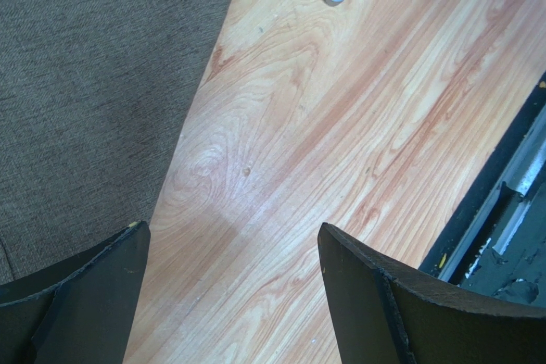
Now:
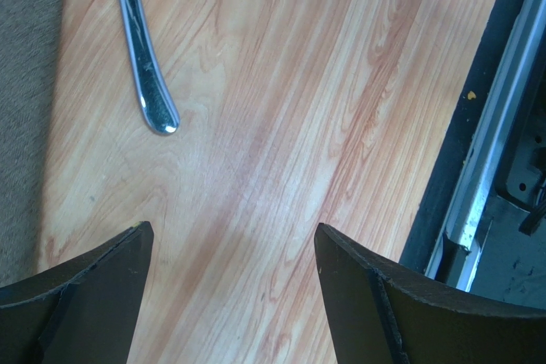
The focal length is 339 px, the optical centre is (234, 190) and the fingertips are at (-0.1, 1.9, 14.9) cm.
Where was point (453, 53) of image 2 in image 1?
[544, 41]
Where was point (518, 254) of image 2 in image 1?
out of view
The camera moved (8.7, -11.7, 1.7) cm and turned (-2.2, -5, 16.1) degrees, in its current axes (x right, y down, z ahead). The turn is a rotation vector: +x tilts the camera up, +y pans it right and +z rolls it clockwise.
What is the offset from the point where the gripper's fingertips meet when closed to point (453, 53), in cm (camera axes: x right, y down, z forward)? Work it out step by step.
Same point in image 1: (544, 41)
Lens distortion: small
With the camera's turn undone = (544, 41) rotated by (2.2, 5, -16.1) degrees = (548, -82)
Parallax in y = -82 - 53 = -135 px
Pixels from centre = -82 - 190 = -272 px
Depth = (focal length * move down - pixels from centre * move ahead) / parallax = (339 * (-11.7) - (-272) * 1.7) / (-135) = (-3966.3 - (-462.4)) / (-135) = -3503.9 / (-135) = 26.0 cm
Right of the camera ≈ 17.0 cm
Down from the camera ≈ -10.6 cm
Offset = (right, down, depth) - fingertips = (17.0, -10.6, 26.0) - (-0.1, 1.9, 14.9) = (17.1, -12.5, 11.1) cm
Between the fingers? no
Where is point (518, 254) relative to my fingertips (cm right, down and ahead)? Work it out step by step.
Same point in image 1: out of view, so can't triangulate
Depth by eye ≈ 24.9 cm
Right of the camera ≈ 21.1 cm
Down from the camera ≈ 4.8 cm
Offset = (right, down, depth) - fingertips = (21.1, 4.8, 24.9) - (-0.1, 1.9, 14.9) = (21.2, 2.9, 10.0) cm
Between the fingers? no
